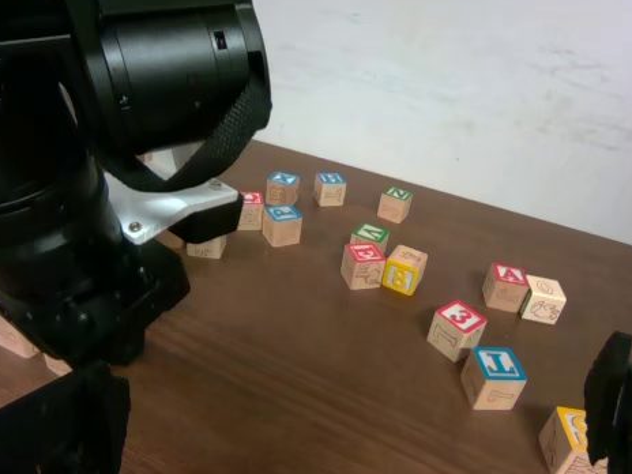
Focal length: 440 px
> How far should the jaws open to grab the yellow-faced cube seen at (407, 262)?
0.03 meters
